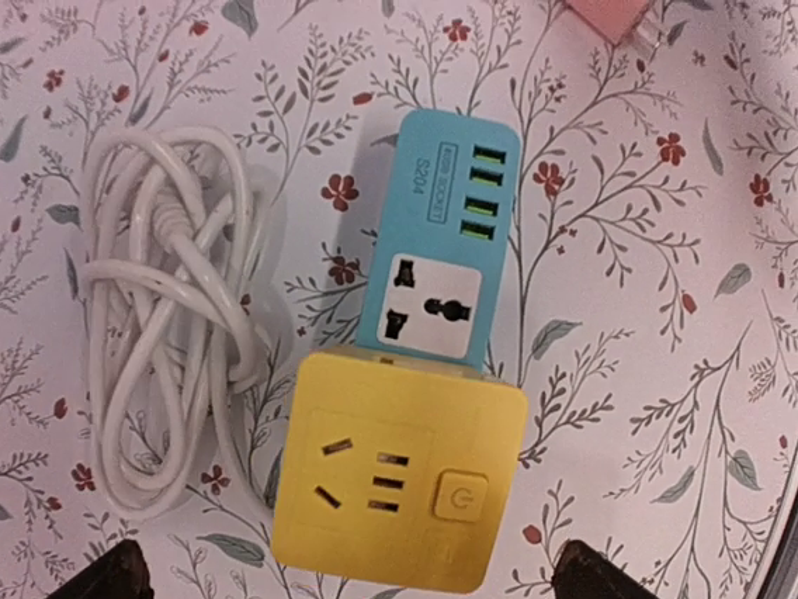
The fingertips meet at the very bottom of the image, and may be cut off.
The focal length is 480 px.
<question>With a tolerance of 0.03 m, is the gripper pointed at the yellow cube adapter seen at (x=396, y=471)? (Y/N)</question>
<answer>Y</answer>
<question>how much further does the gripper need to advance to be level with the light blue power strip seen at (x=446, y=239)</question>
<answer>0.110 m</answer>
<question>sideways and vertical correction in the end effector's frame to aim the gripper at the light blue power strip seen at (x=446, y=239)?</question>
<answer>0.035 m right / 0.044 m up</answer>
